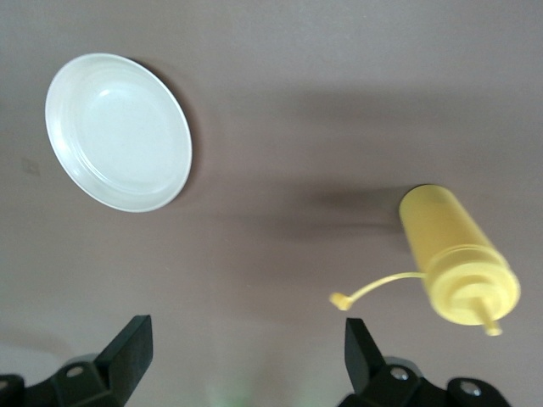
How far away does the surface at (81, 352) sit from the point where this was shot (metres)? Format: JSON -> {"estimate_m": 0.646}
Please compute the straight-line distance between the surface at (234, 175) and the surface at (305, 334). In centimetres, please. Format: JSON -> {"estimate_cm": 27.8}
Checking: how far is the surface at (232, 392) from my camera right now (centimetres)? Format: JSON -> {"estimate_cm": 60.9}
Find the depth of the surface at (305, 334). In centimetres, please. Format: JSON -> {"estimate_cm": 51.7}
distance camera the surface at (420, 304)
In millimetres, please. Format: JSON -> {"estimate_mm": 456}
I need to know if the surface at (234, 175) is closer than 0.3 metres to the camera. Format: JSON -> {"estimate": false}
